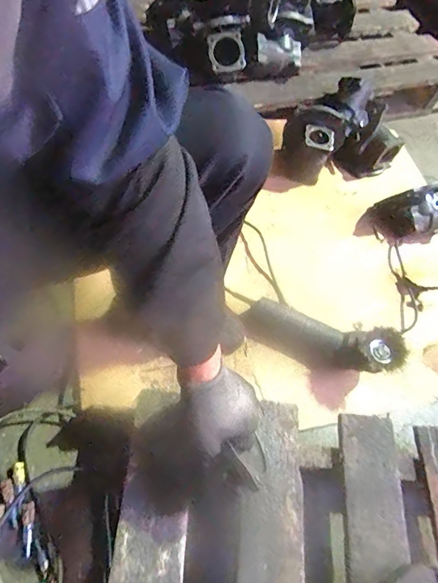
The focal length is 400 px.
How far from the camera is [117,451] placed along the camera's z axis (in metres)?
0.651

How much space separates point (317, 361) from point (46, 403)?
493 millimetres

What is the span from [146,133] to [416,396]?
72.6cm

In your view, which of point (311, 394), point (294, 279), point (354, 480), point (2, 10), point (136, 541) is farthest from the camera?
point (294, 279)

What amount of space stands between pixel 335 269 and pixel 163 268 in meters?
0.682

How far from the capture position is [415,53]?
4.169ft

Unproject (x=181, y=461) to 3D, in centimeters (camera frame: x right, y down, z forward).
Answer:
(-5.3, 24.2, 57.0)

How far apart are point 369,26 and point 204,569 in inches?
60.44

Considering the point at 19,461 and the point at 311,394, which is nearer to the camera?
the point at 19,461

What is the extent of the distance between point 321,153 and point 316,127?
0.064 m

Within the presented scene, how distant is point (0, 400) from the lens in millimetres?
642

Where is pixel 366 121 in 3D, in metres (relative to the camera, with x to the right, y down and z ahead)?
(0.376, -0.435, 1.025)

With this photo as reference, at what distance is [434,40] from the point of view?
4.220ft

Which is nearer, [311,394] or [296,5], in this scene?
[311,394]

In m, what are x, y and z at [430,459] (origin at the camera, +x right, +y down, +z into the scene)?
(0.329, 0.262, 0.627)

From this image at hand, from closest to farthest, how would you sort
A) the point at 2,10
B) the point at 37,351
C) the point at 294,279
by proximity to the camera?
the point at 2,10, the point at 37,351, the point at 294,279

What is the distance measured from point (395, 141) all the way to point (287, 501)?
91.1cm

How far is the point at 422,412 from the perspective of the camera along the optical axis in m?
0.768

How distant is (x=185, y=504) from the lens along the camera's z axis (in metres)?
0.545

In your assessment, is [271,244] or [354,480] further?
[271,244]

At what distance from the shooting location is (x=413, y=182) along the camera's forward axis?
110.8cm

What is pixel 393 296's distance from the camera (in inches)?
35.58

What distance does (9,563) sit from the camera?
22.19 inches
